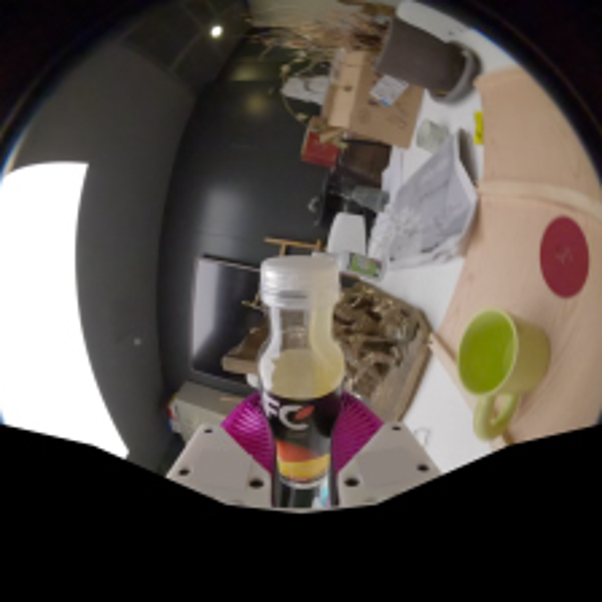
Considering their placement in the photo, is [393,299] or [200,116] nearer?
[393,299]

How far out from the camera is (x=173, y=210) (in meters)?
2.280

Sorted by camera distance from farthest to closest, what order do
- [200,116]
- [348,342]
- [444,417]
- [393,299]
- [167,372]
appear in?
[167,372], [200,116], [393,299], [348,342], [444,417]

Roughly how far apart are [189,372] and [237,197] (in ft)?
7.752

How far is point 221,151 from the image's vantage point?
81.03 inches

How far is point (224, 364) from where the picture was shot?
521 mm

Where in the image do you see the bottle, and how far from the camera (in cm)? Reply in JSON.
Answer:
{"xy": [299, 377], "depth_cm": 10.2}

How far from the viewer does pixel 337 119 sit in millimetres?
603

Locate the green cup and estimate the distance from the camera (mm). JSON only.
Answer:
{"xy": [490, 353], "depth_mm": 171}

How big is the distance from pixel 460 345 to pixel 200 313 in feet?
8.929

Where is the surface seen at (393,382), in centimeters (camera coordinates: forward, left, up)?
(41.5, -17.8, -16.3)

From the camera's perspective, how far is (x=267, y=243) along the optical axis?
234.1 cm

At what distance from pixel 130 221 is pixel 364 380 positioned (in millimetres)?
2453

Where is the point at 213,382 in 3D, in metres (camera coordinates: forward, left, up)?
(2.921, 1.219, -1.142)

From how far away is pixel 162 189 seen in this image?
83.38 inches

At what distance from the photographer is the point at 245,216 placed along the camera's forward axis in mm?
2269

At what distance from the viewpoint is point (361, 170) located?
167.2 centimetres

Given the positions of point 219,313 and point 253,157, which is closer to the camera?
point 253,157

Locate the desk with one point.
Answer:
(571, 162)

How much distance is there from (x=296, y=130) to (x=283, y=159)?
0.377m
